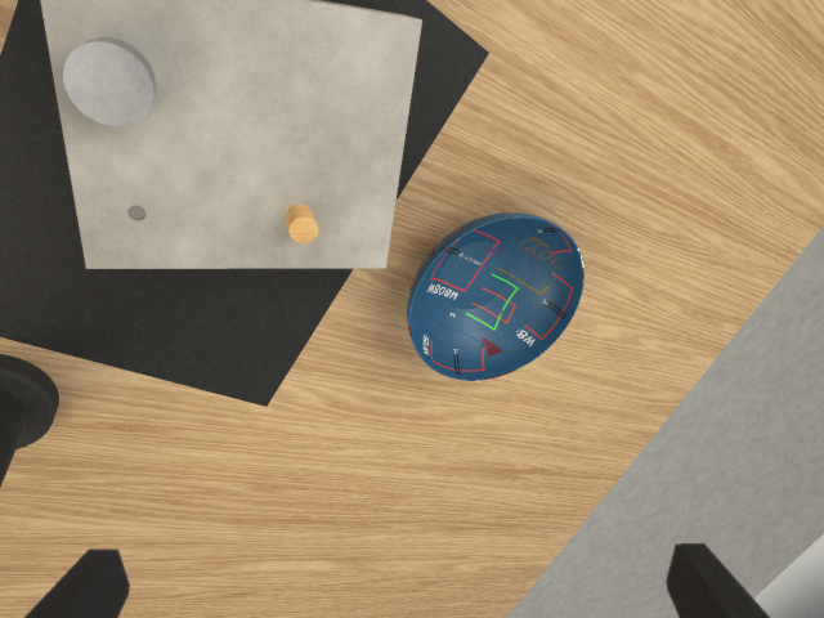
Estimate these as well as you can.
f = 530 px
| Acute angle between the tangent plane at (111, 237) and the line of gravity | 90 degrees |
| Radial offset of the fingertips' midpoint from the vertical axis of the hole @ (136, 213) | 97 millimetres |
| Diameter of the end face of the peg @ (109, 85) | 43 millimetres |
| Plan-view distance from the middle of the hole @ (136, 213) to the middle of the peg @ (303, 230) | 105 millimetres |
